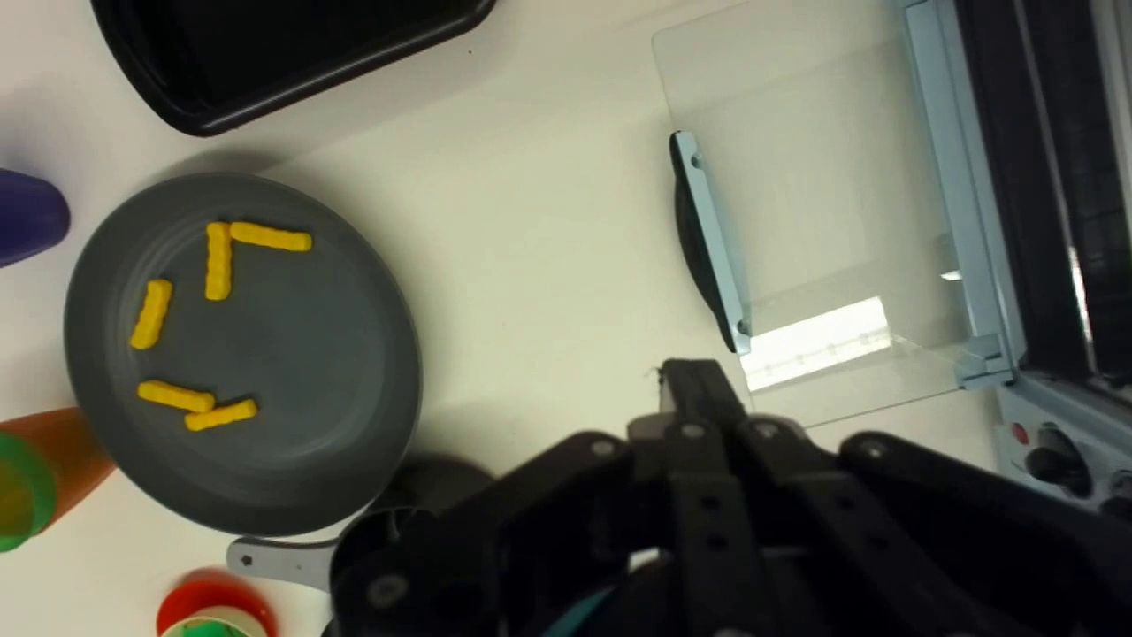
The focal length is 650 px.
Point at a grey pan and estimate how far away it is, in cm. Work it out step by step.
Location: (304, 346)
Edges: (66, 354), (418, 354)
Span in pixels = 418 − 66 = 352 px
True span ≈ 24.6 cm
Depth = focal length × true span ÷ span in pixels = 650 × 24.6 ÷ 352 = 45.4 cm
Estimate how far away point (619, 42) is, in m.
0.40
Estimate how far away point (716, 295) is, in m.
0.39
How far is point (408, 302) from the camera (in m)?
0.45
